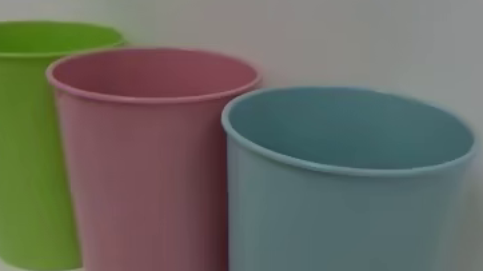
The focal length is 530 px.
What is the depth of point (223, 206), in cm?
42.1
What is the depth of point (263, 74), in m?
0.480
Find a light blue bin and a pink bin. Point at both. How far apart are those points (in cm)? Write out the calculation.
Light blue bin: at (338, 232), depth: about 29.3 cm
Pink bin: at (146, 152), depth: about 37.5 cm
Offset across the image: about 14.1 cm
Depth offset = 37.5 - 29.3 = 8.2 cm
Distance = sqrt(offset across the image^2 + depth offset^2) = sqrt(14.1^2 + 8.2^2) = 16.3 cm
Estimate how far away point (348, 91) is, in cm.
40.7
